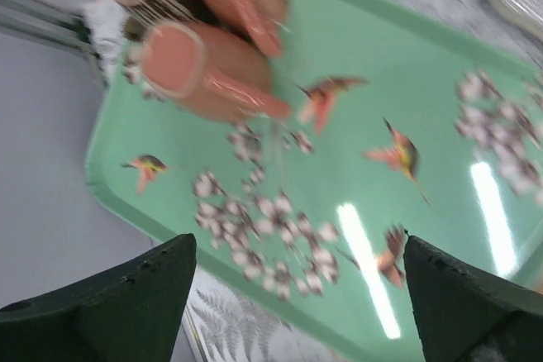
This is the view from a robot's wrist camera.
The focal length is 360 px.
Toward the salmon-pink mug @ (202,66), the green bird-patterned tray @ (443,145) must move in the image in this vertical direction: up.
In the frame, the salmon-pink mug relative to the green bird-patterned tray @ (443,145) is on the left.
